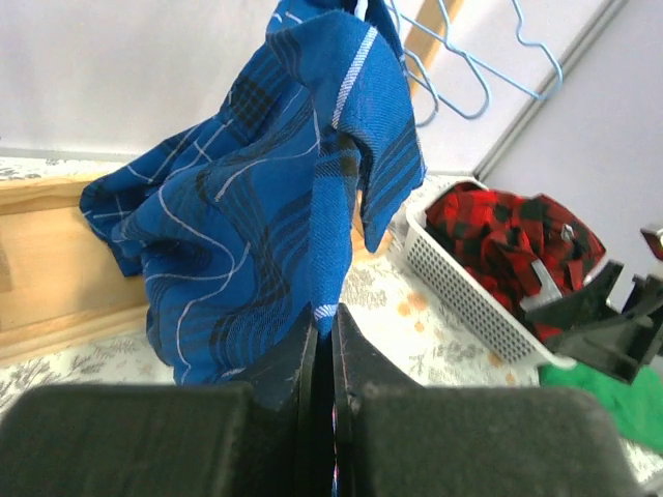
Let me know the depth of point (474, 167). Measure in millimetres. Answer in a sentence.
Point (474, 167) sits 1097 mm from the camera.
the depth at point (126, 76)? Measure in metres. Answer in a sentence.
The distance between the lens and point (126, 76) is 0.595 m.
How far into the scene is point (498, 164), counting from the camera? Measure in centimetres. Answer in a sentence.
The z-distance from the camera to point (498, 164) is 106.3 cm.
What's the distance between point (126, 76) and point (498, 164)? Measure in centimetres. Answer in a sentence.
The estimated distance from point (498, 164) to point (126, 76) is 88.1 cm.
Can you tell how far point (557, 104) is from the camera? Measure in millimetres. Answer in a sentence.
Along the camera's viewing axis, point (557, 104) is 914 mm out.
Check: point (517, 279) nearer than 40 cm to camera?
no
